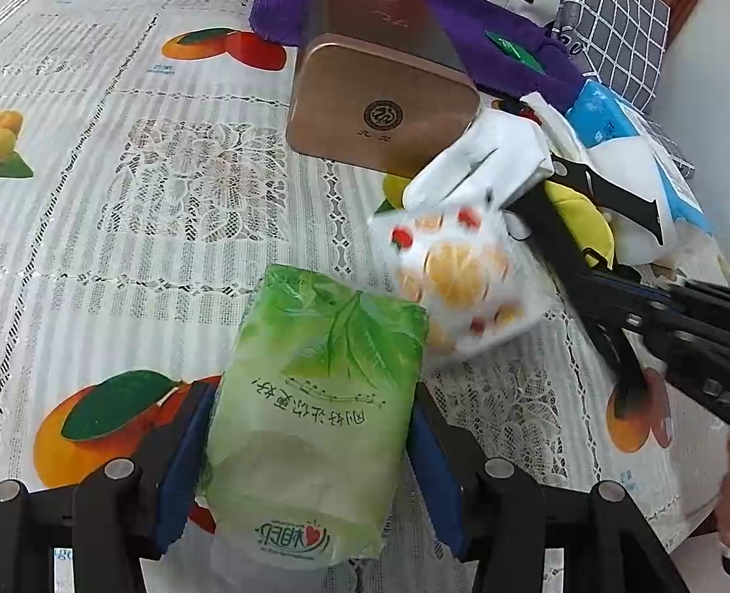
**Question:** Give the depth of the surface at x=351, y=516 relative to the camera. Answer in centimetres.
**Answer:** 8.7

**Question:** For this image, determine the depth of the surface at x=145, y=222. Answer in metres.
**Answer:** 0.138

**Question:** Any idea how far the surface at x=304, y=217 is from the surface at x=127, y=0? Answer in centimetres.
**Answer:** 26.7

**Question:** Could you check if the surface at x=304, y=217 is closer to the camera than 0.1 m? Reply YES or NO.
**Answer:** NO

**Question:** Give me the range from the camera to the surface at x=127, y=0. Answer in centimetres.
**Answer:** 21.7

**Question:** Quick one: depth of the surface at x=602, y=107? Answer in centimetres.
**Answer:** 27.5

